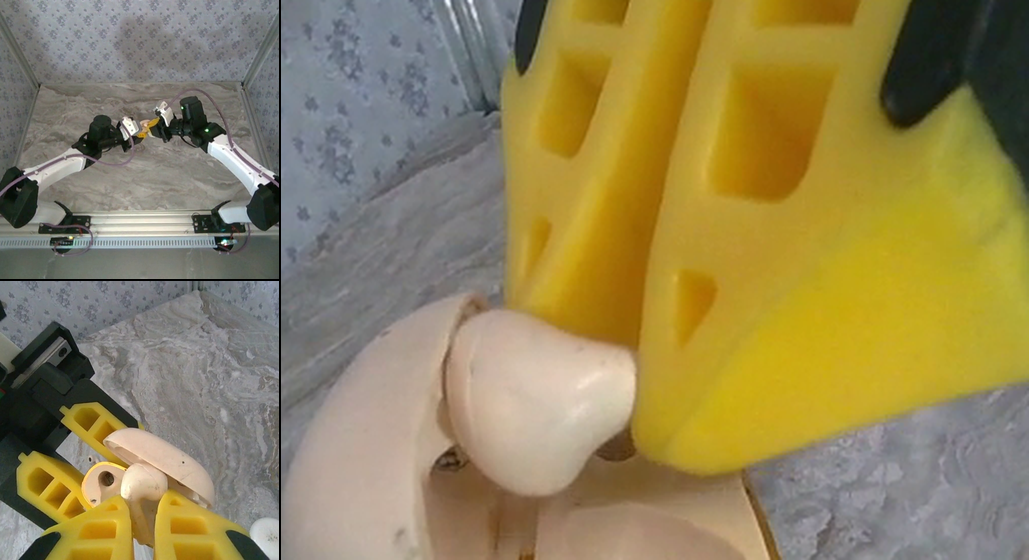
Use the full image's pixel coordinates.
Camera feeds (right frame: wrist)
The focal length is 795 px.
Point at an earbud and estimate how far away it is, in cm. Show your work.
Pixel: (532, 395)
Opposite edges: (503, 487), (557, 331)
Apparent size = sqrt((557 - 503)**2 + (487 - 331)**2) = 165 px
True size ~ 1.2 cm
Depth = focal length * true size / apparent size = 795 * 1.2 / 165 = 5.8 cm
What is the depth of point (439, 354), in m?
0.060
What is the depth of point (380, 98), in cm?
68.4
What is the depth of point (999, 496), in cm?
34.2
